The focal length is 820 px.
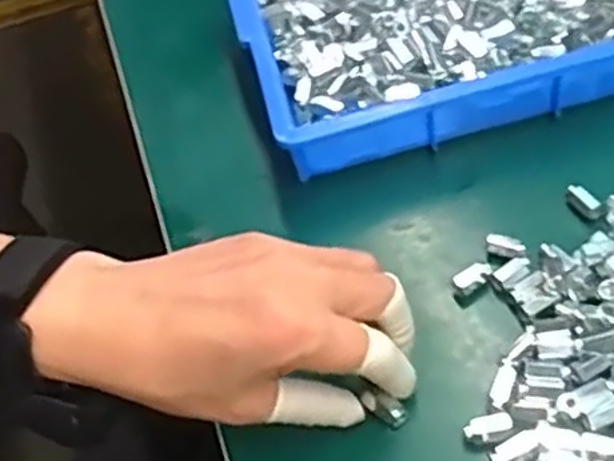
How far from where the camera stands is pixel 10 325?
0.35 metres

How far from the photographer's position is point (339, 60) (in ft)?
1.74

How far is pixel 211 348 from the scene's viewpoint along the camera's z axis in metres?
0.34

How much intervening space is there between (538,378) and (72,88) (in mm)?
1862

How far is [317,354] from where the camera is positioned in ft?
1.12

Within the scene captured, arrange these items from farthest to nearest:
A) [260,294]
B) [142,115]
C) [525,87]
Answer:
1. [142,115]
2. [525,87]
3. [260,294]

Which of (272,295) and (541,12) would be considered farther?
(541,12)

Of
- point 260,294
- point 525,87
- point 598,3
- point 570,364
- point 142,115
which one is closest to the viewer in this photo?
point 260,294

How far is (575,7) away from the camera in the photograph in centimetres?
51.8

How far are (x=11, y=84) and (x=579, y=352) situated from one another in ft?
6.24

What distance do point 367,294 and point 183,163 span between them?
0.687ft

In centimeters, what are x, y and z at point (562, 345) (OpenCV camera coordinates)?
(12.5, 5.6, 38.6)

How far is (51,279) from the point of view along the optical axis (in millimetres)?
357

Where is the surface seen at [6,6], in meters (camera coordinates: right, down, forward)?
(-0.683, -0.516, 1.998)

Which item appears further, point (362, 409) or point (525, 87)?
point (525, 87)

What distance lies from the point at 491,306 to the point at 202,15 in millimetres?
334

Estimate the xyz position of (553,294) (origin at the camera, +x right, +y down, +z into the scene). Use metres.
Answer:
(0.126, 0.033, 0.405)

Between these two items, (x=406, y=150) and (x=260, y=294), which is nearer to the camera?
(x=260, y=294)

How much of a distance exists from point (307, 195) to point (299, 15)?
0.14 meters

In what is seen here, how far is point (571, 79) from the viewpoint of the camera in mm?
477

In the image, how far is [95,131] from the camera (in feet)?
7.01

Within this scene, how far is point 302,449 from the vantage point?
38.7 cm

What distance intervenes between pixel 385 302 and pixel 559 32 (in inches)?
9.71
